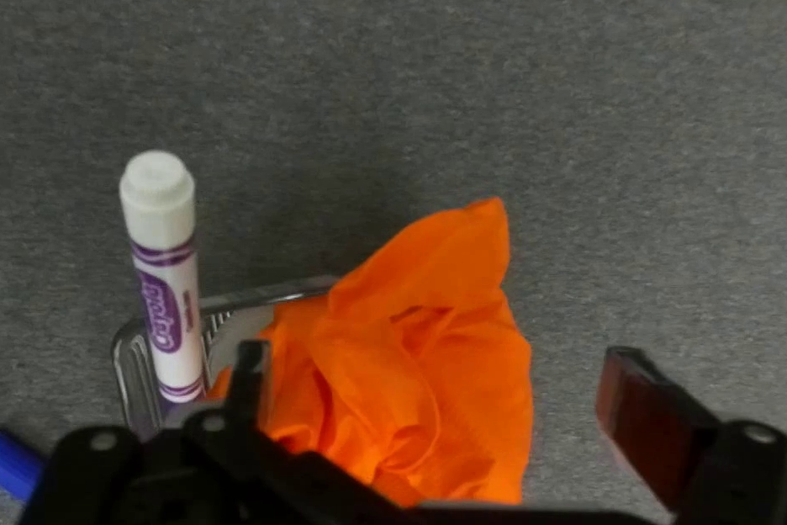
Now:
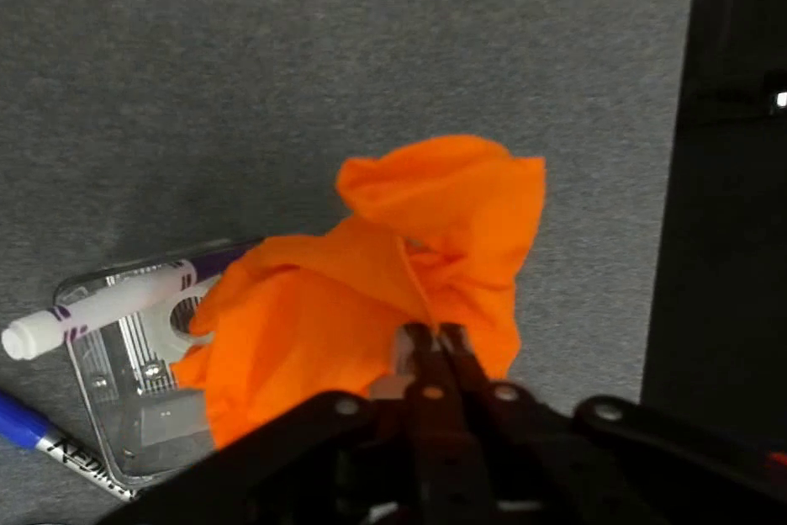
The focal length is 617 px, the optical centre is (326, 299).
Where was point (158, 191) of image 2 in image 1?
[238, 210]
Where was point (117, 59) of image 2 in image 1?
[204, 44]
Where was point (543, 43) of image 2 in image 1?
[709, 59]
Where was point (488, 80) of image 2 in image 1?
[640, 99]
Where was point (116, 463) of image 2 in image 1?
out of view
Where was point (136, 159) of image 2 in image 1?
[216, 169]
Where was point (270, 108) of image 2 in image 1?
[381, 116]
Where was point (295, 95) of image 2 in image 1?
[412, 103]
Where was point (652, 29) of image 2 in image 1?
out of view
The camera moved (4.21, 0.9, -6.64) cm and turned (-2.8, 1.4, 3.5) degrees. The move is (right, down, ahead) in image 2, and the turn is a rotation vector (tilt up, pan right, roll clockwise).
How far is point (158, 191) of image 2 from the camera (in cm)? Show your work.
In image 1: (238, 210)
Lens distortion: small
Without the rotation = (238, 210) rotated by (2.8, -1.4, -3.5) degrees = (216, 185)
Parallax in x = 216 - 158 = 58 px
Pixels from centre = 216 - 326 = -110 px
Depth = (focal length * move right - pixels from centre * move ahead) / parallax = (617 * 4.21 - (-110) * (-6.64)) / 58 = (2597.57 - 730.4) / 58 = 1867.17 / 58 = 32.2 cm
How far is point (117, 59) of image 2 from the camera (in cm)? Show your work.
In image 1: (204, 44)
Lens distortion: small
Without the rotation = (204, 44) rotated by (2.8, -1.4, -3.5) degrees = (169, 15)
Parallax in x = 169 - 117 = 52 px
Pixels from centre = 169 - 326 = -157 px
Depth = (focal length * move right - pixels from centre * move ahead) / parallax = (617 * 4.21 - (-157) * (-6.64)) / 52 = (2597.57 - 1042.48) / 52 = 1555.09 / 52 = 29.9 cm
